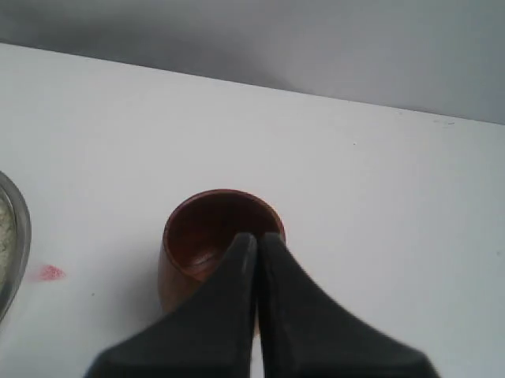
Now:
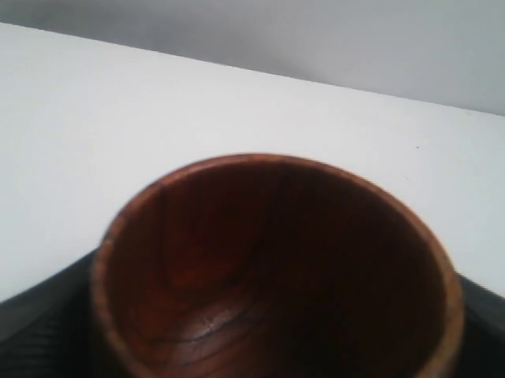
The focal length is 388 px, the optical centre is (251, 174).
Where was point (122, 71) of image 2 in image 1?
[151, 93]
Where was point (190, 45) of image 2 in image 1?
[198, 62]
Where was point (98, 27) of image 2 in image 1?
[127, 49]
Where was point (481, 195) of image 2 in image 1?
[393, 181]
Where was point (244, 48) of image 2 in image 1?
[239, 65]
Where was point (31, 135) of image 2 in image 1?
[102, 150]
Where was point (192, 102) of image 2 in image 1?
[202, 117]
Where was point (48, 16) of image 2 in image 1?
[88, 41]
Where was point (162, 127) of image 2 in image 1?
[182, 139]
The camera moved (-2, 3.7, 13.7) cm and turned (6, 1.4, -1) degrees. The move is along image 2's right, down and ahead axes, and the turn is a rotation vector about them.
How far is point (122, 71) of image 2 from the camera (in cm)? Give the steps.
Same point in image 1: (151, 93)
Lens distortion: small
With the camera's turn undone = (151, 93) rotated by (-6, -1.4, 1) degrees = (144, 132)
Disparity in y = 132 − 71 = 61 px
Pixels from centre = 132 − 174 = -42 px
Depth = (focal length × move down − pixels from centre × move ahead) / disparity = (388 × 3.7 − (-42) × 13.7) / 61 = (1435.6 − (-575.4)) / 61 = 2011 / 61 = 33.0 cm
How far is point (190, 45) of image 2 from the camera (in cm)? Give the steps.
Same point in image 1: (198, 62)
Lens distortion: small
With the camera's turn undone = (198, 62) rotated by (-6, -1.4, 1) degrees = (191, 104)
Disparity in y = 104 − 45 = 59 px
Pixels from centre = 104 − 174 = -70 px
Depth = (focal length × move down − pixels from centre × move ahead) / disparity = (388 × 3.7 − (-70) × 13.7) / 59 = (1435.6 − (-959)) / 59 = 2394.6 / 59 = 40.6 cm
